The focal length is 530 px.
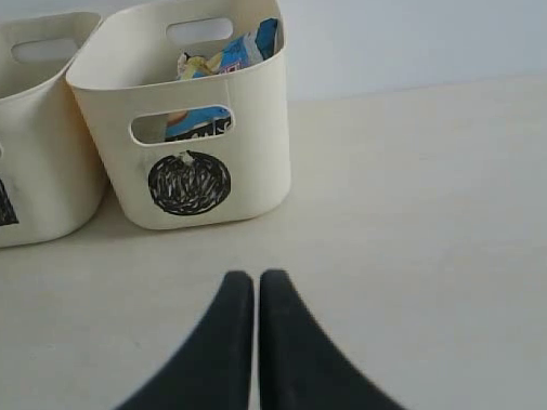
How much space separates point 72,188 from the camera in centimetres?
46.9

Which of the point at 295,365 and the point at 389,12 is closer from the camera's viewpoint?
the point at 295,365

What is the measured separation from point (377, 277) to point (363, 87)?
1.051ft

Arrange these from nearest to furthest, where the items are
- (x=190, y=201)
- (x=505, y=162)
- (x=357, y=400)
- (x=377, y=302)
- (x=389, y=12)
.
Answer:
(x=357, y=400)
(x=377, y=302)
(x=190, y=201)
(x=505, y=162)
(x=389, y=12)

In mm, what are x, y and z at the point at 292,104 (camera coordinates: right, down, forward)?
(24, -126, 660)

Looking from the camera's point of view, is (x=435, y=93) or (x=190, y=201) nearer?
(x=190, y=201)

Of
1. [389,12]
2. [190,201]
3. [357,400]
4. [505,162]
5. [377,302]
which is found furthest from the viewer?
[389,12]

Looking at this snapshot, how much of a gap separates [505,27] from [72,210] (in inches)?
19.90

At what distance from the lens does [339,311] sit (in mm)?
379

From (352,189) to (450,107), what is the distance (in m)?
0.19

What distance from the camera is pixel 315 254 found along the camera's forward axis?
0.43m

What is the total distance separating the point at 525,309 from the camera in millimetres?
361

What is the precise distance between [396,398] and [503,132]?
0.33 metres

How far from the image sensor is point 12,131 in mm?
408

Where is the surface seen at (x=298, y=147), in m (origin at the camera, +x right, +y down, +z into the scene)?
(0.027, -0.062, 0.571)

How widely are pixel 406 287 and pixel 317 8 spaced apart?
34.7 centimetres

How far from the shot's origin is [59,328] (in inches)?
15.69

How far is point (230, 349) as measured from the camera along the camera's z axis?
84 mm

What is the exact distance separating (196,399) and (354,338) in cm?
30.1

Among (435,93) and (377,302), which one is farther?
(435,93)

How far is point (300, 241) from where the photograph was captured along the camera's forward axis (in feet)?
1.46

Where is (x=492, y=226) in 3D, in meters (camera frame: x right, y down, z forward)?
(0.173, 0.017, 0.431)

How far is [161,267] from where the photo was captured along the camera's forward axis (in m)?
0.44
